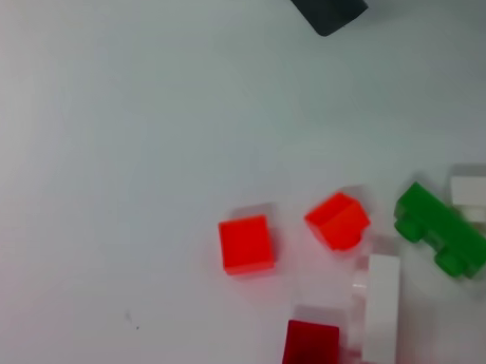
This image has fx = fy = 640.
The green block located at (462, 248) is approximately 0.014m in width.
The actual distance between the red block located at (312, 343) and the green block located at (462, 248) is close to 0.053m.
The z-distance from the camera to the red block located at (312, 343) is 0.188m.
